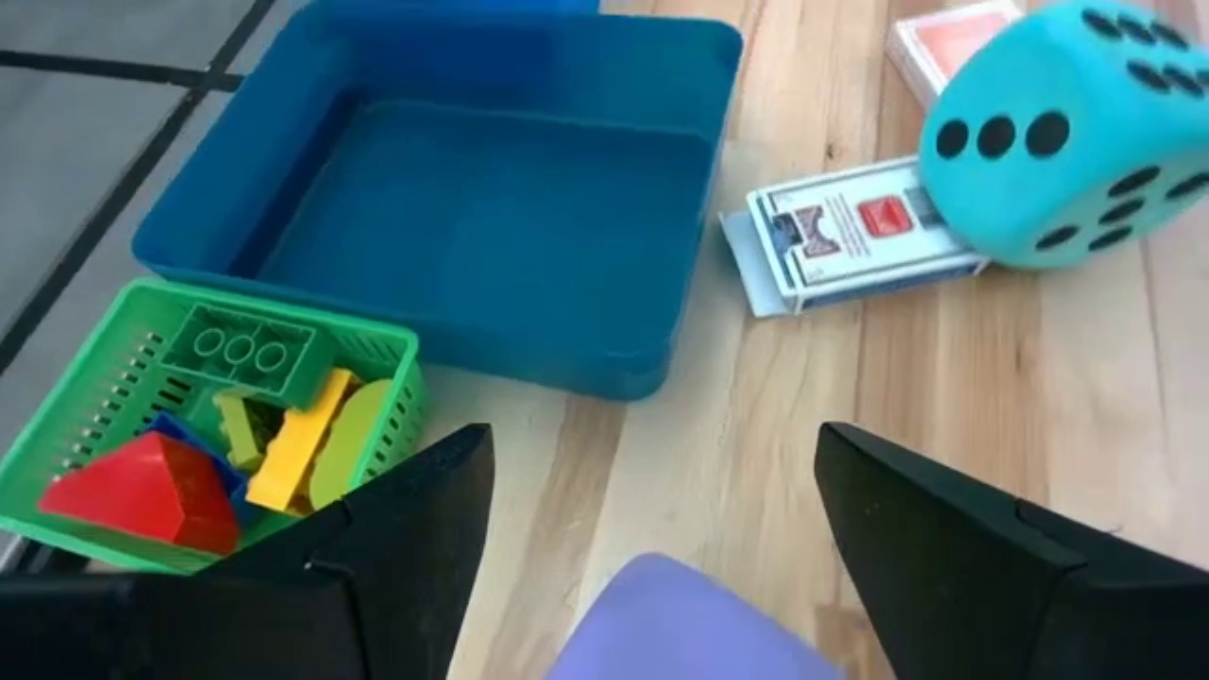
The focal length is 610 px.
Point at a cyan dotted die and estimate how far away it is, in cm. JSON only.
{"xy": [1064, 144], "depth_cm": 22.1}
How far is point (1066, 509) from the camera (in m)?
0.239
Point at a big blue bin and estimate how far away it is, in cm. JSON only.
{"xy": [442, 182], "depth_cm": 35.9}
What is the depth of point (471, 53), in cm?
35.0
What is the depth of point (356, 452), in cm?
25.2
